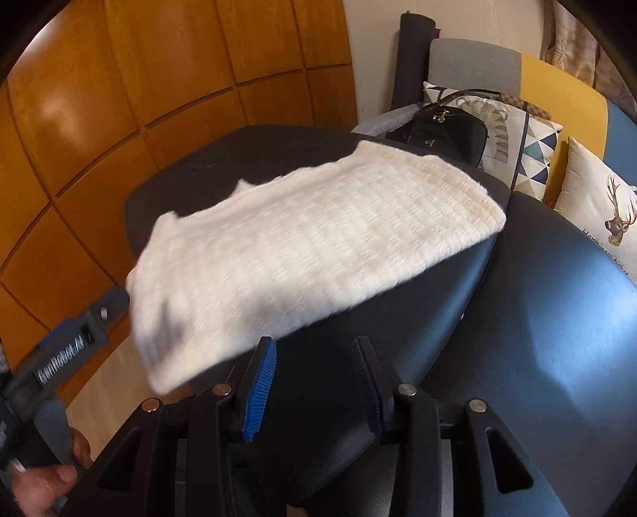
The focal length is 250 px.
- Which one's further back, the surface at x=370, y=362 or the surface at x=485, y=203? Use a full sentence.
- Measured from the camera, the farther of the surface at x=370, y=362 and the surface at x=485, y=203 is the surface at x=485, y=203.
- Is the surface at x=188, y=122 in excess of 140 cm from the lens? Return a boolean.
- False
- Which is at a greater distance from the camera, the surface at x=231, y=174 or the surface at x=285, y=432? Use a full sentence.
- Checking the surface at x=231, y=174 against the surface at x=285, y=432, the farther from the camera turns out to be the surface at x=231, y=174.
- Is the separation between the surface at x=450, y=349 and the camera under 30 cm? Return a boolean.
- True
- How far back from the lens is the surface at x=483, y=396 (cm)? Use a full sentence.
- In camera coordinates, the surface at x=483, y=396 has a depth of 15.2 cm.
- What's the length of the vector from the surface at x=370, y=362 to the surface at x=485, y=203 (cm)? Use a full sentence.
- Between the surface at x=370, y=362 and the surface at x=485, y=203, the distance is 29.0 cm.
